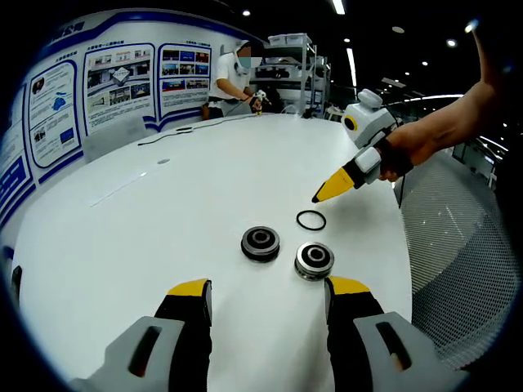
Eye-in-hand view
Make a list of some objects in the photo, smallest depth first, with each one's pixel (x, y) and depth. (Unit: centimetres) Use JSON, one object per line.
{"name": "round metal bearing", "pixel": [314, 260], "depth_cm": 16.2}
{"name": "black rubber ring", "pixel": [262, 258], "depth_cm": 17.9}
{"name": "round metal bearing", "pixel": [258, 243], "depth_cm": 18.1}

